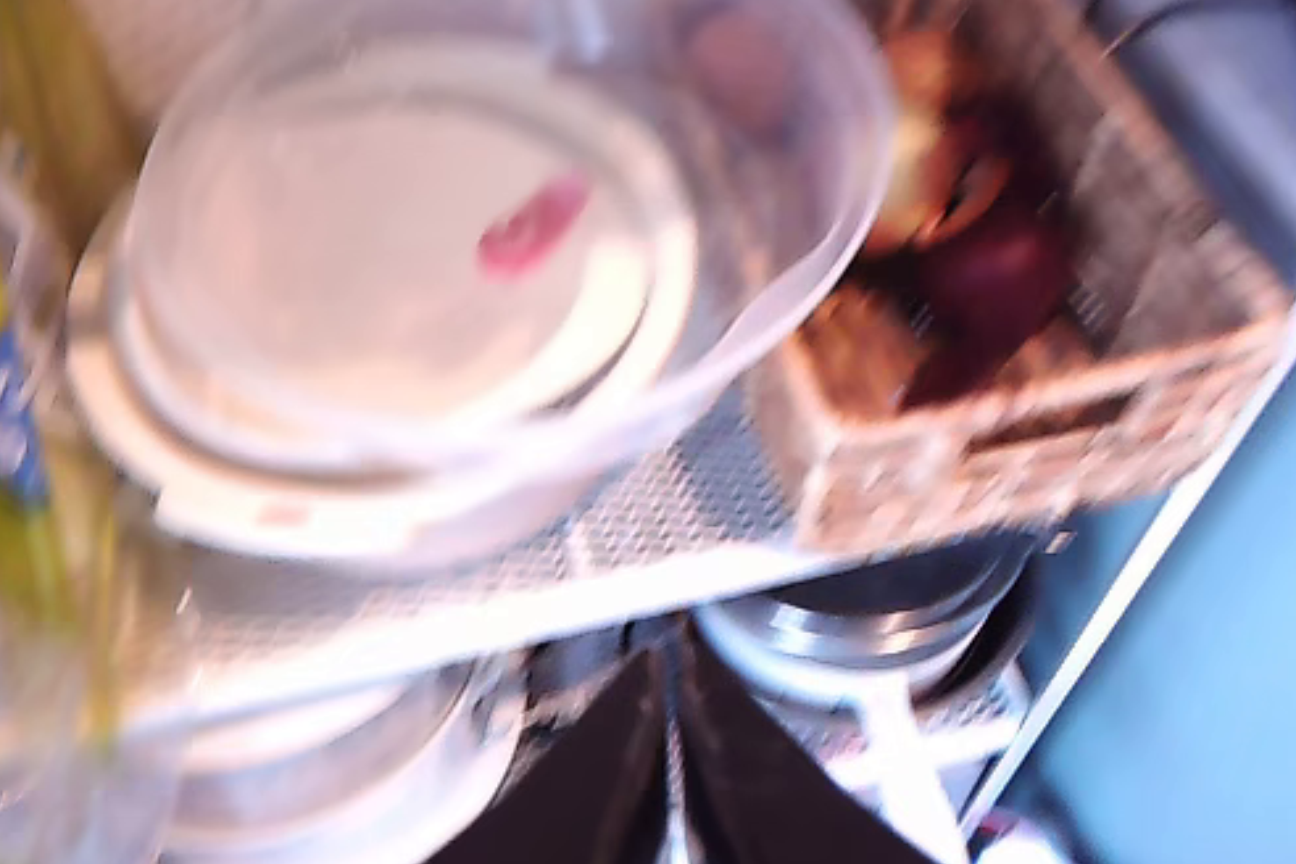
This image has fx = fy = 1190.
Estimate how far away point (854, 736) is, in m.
0.724
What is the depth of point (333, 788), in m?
0.636
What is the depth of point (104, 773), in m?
0.480
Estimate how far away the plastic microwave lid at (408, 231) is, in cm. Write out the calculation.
Actual span ≈ 20.2 cm
Endpoints: (127, 238), (640, 227)
Span in pixels = √((640 − 127)² + (238 − 227)²) = 513 px
Depth = focal length × actual span ÷ span in pixels = 1190 × 20.2 ÷ 513 = 46.9 cm
